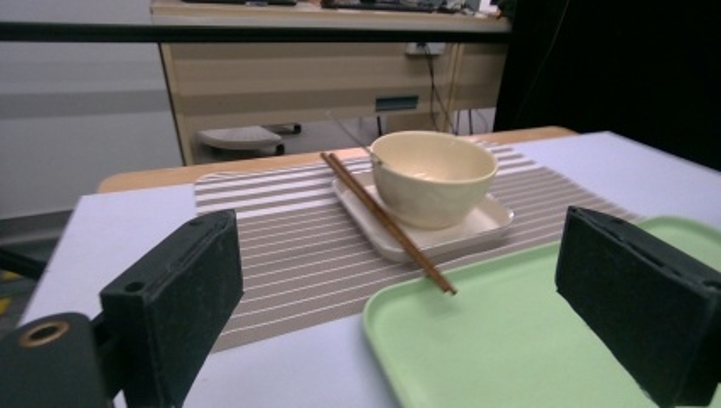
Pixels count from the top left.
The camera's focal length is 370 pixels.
Input: Pulling the green tray at column 493, row 345 toward the side edge of the photo it's farthest from: left or right?
A) left B) right
Output: A)
Input: In a horizontally flipped, selfie-style version of this photo, is the square cream plate at column 492, row 213 on the right or left?
A) right B) left
Output: B)
